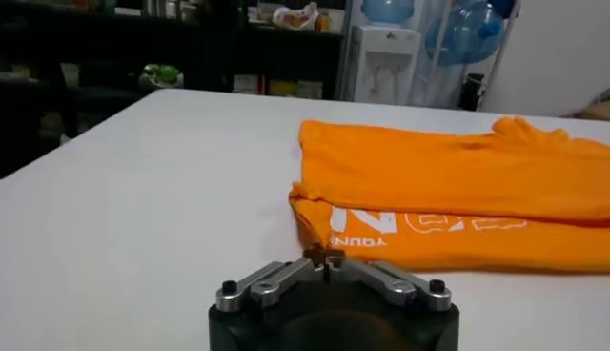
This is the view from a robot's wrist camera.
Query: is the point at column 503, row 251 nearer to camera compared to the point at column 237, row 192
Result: Yes.
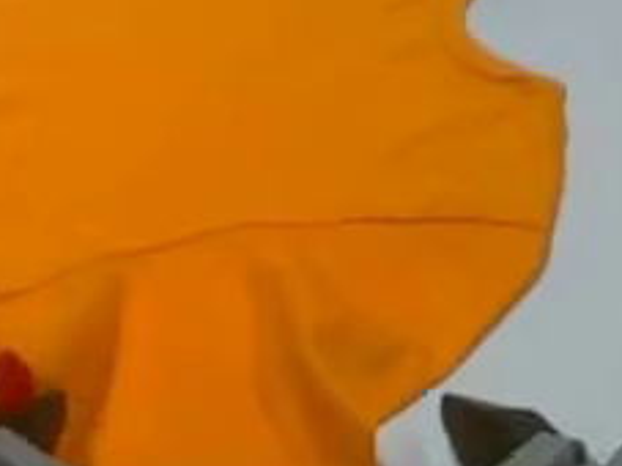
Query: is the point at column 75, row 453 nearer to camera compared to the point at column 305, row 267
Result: Yes.
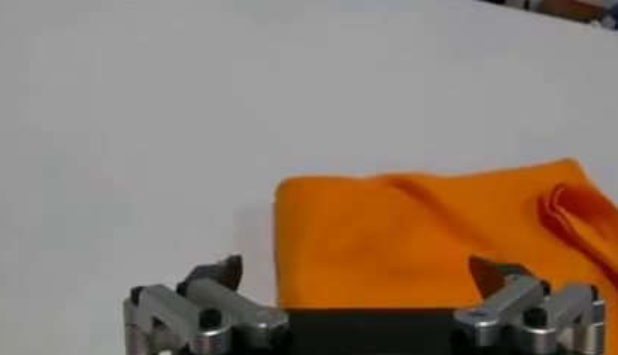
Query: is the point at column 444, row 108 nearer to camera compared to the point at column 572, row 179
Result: No.
